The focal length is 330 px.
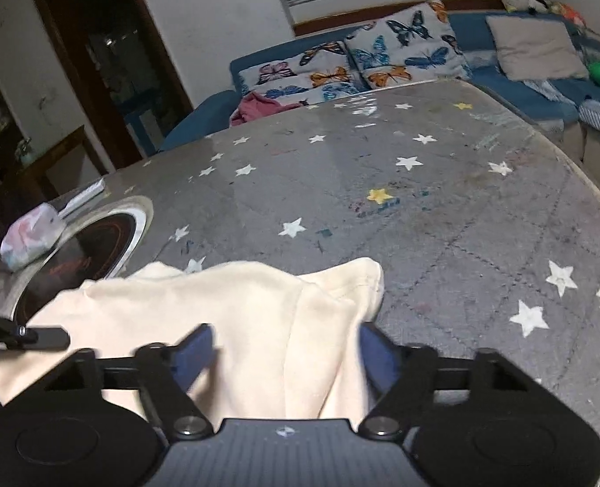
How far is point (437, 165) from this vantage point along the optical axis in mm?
274

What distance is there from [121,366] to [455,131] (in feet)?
1.20

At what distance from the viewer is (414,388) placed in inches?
2.73

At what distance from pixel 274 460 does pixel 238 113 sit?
1.66 metres

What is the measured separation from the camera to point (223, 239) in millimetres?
284

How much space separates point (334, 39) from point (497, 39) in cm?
95.5

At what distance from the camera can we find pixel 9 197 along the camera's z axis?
1.60m

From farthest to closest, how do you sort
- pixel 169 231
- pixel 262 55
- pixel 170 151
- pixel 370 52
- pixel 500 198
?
pixel 262 55, pixel 370 52, pixel 170 151, pixel 169 231, pixel 500 198

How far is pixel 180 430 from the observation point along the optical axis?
53 mm

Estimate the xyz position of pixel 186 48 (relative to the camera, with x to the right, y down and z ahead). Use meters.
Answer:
(-0.698, -1.234, 1.701)

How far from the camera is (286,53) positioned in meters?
1.60

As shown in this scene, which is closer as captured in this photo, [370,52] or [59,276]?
[59,276]

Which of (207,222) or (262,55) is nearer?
(207,222)

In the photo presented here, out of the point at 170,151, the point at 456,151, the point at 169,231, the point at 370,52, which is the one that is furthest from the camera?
the point at 370,52

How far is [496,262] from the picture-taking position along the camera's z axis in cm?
17.4

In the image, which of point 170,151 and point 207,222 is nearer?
point 207,222

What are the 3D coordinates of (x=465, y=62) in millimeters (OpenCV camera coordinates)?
(909, -989, 1410)

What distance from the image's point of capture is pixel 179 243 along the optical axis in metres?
0.30

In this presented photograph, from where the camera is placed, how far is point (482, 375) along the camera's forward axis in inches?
2.74

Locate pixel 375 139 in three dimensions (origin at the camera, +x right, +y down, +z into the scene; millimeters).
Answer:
(87, -118, 352)

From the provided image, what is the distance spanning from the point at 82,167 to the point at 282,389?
2.84m

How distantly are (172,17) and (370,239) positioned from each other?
6.926 feet

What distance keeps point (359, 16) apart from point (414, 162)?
2.03m
